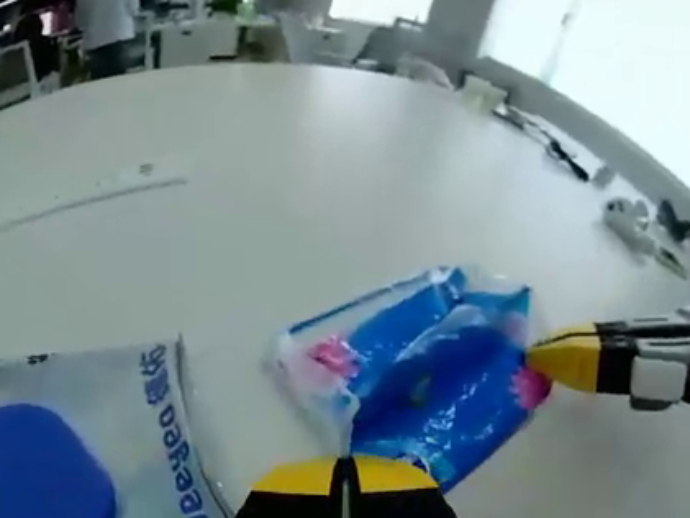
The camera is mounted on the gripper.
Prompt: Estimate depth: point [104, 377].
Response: I'd say 13 cm.

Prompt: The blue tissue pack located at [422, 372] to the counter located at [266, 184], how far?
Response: Roughly 22 cm in a straight line.

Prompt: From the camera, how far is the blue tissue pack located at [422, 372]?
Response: It's roughly 15 cm from the lens.

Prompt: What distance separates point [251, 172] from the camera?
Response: Point [251, 172] sits about 31 cm away.

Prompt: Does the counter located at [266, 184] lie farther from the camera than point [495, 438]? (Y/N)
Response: Y.

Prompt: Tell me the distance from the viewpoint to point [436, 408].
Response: 14 cm from the camera.

